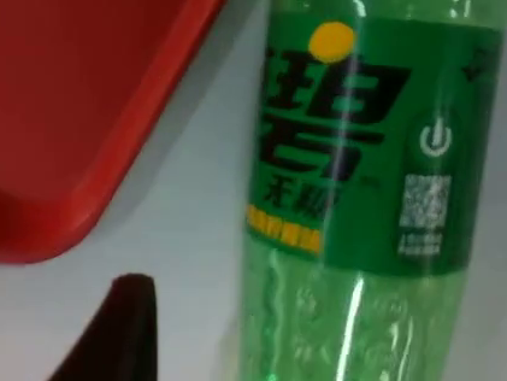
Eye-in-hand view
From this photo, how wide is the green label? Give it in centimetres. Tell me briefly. 6 centimetres or so.
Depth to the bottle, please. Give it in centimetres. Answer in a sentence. The depth is 18 centimetres.
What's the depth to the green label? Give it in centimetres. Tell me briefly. Estimated at 18 centimetres.
